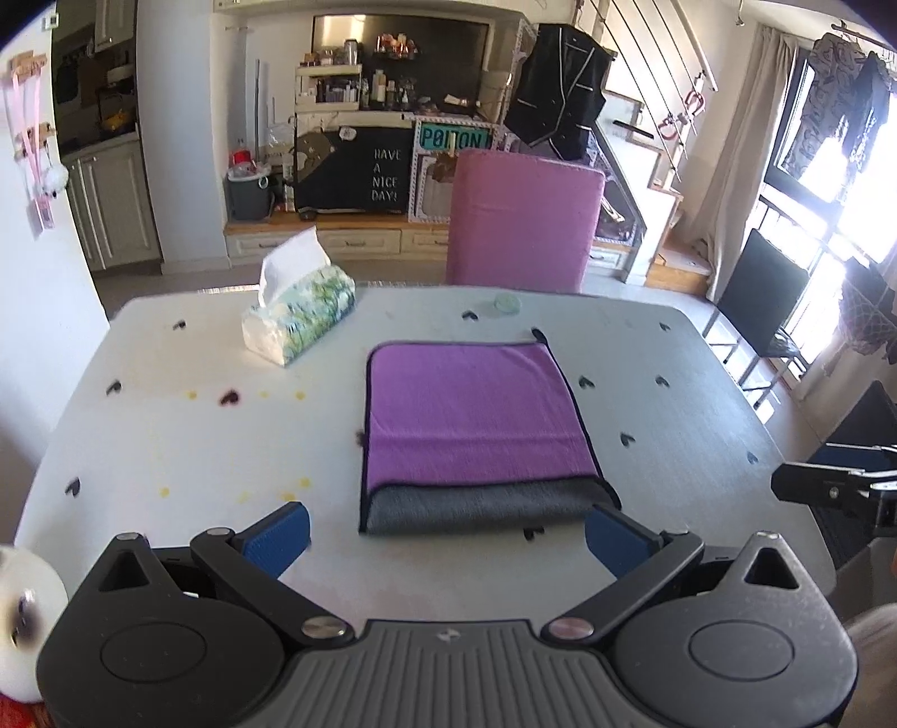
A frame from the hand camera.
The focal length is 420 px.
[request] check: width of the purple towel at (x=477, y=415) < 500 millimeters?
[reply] Yes
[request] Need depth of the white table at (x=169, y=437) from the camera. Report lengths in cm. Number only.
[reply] 45
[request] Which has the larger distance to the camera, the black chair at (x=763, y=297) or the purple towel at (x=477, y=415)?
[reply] black chair
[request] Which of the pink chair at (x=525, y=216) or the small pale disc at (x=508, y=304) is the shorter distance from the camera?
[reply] small pale disc
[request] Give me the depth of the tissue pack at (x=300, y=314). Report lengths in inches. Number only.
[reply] 21
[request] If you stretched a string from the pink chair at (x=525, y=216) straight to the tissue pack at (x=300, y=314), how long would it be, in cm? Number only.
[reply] 160
